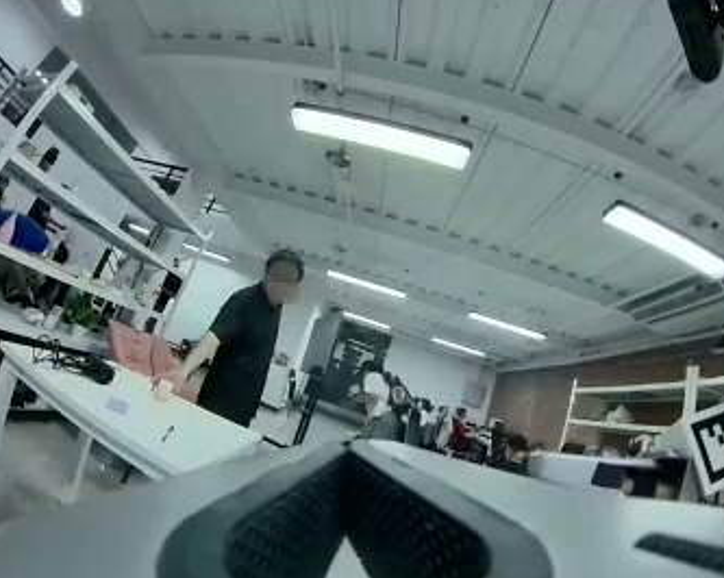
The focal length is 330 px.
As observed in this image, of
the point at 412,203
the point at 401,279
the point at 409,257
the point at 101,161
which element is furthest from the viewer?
the point at 401,279

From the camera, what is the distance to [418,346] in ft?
19.783

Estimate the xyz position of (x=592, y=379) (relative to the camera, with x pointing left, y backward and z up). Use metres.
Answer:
(-3.668, -4.569, -1.439)

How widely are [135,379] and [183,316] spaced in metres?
5.114

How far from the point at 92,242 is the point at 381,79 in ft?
14.373

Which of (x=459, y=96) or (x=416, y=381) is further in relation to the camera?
(x=416, y=381)

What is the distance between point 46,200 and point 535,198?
12.295 feet

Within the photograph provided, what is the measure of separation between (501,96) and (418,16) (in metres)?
0.643

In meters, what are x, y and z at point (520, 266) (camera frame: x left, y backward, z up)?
(-1.755, -3.441, 0.247)

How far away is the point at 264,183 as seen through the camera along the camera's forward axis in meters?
3.663

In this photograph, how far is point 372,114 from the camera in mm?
2186

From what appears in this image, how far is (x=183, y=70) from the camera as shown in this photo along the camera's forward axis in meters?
2.166

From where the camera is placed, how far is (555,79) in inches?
58.76

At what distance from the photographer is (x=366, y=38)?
1.621m

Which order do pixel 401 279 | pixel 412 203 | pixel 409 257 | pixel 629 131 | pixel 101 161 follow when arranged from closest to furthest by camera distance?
1. pixel 629 131
2. pixel 101 161
3. pixel 412 203
4. pixel 409 257
5. pixel 401 279

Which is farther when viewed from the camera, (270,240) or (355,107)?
(270,240)

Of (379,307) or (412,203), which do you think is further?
(379,307)

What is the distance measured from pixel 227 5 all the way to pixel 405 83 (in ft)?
4.092

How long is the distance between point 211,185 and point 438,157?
9.078 ft

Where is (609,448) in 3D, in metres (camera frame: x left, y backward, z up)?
(-3.239, -3.491, -2.079)

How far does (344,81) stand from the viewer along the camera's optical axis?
176.2cm

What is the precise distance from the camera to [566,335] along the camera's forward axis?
5.230 meters

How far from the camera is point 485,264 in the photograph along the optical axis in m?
3.439
